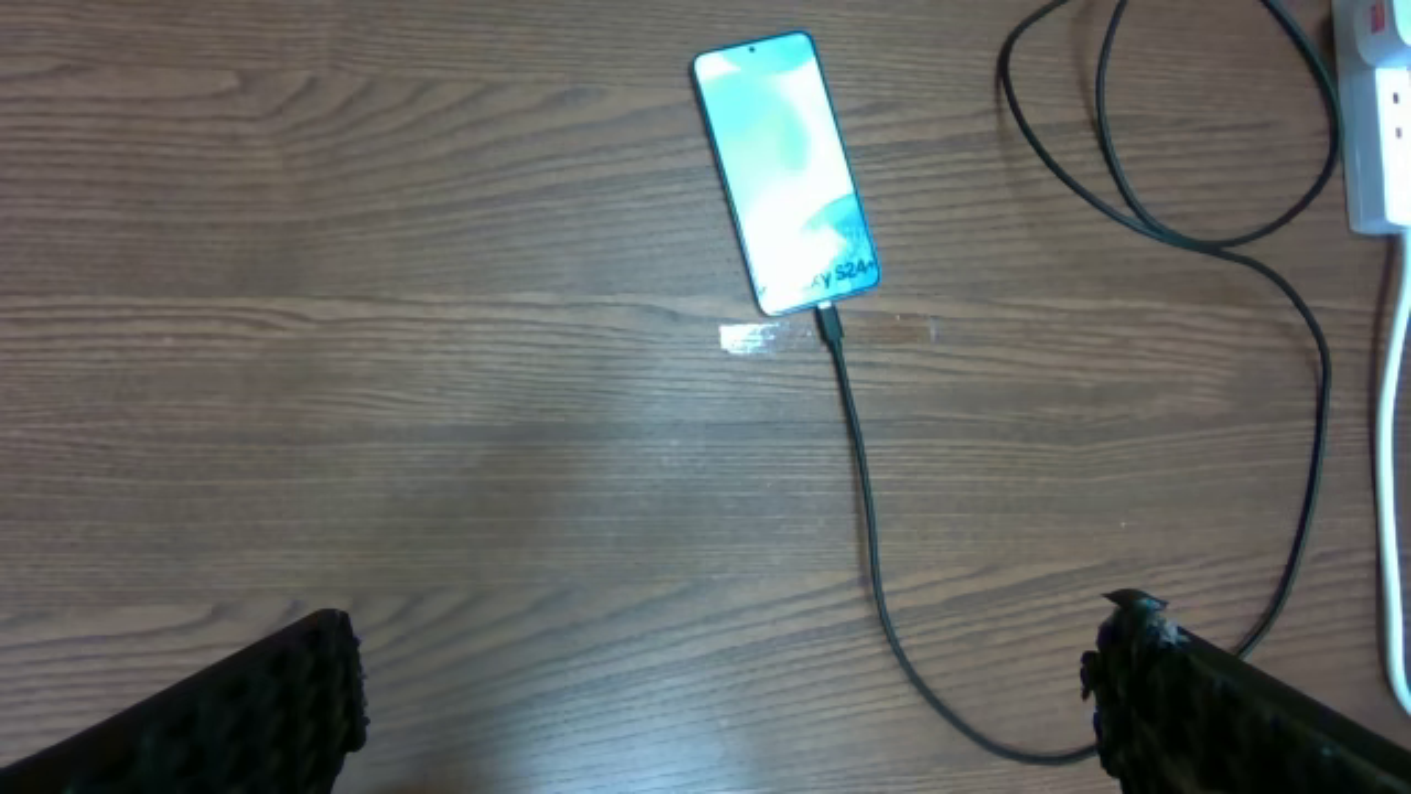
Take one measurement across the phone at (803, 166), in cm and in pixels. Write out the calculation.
True size ≈ 7.4 cm
Edges: (727, 188), (845, 154)
Size in the image = √((845 - 727)² + (188 - 154)²) = 123 px
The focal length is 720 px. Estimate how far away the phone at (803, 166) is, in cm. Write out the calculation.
Distance = focal length × true size / size in the image = 720 × 7.4 / 123 = 43.3 cm
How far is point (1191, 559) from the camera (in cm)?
45.4
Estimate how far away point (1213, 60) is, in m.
0.47
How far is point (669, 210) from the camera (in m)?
0.41
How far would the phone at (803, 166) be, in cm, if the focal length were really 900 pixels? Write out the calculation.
Distance = focal length × true size / size in the image = 900 × 7.4 / 123 = 54.1 cm
